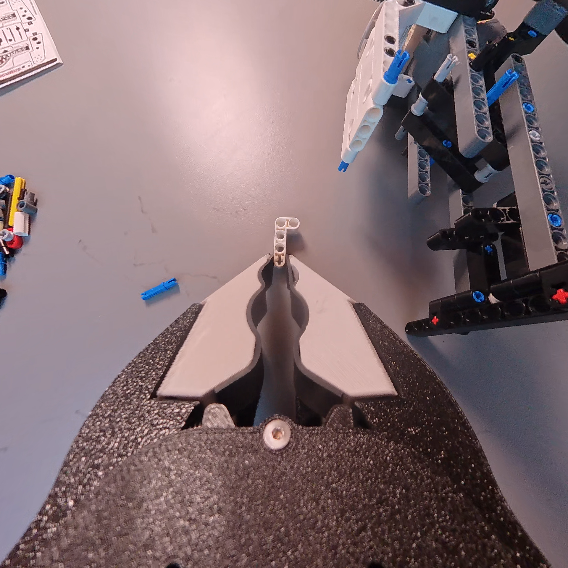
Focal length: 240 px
[request] What distance separates point (x=428, y=296) from the camera (mm)? Answer in JSON.
[reply] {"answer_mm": 145}
[request] Check which of point (x=449, y=120) and point (x=328, y=20) is farther from the camera. Answer in JSON.
[reply] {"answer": "point (x=328, y=20)"}
[request] depth of point (x=19, y=93) relative to point (x=529, y=113), how much more
Report lengths in mm. Answer in JSON.
[reply] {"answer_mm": 104}
[request] distance camera point (x=508, y=314)
Report lengths in mm. Answer in JSON.
[reply] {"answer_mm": 86}
[request] From this vantage point, how far off is point (x=258, y=162) (mm)? Answer in JSON.
[reply] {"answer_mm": 173}
